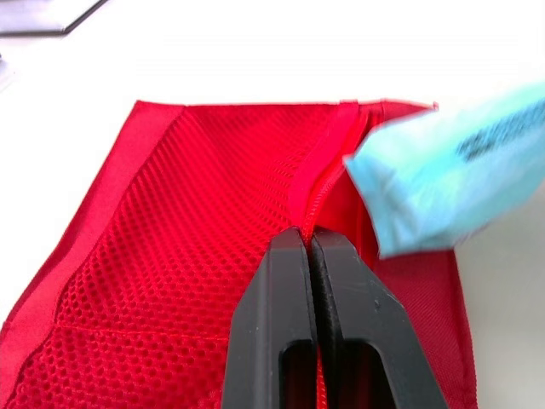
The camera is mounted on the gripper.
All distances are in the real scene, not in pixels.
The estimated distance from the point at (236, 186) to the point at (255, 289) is 4 inches.
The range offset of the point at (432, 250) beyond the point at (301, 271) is 2 inches.
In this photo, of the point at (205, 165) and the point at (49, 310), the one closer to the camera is the point at (49, 310).
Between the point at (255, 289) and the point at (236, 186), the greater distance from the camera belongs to the point at (236, 186).
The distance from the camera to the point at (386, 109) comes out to 6 inches.
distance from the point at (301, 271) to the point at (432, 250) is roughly 3 inches
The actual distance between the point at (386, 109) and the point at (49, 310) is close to 7 inches.
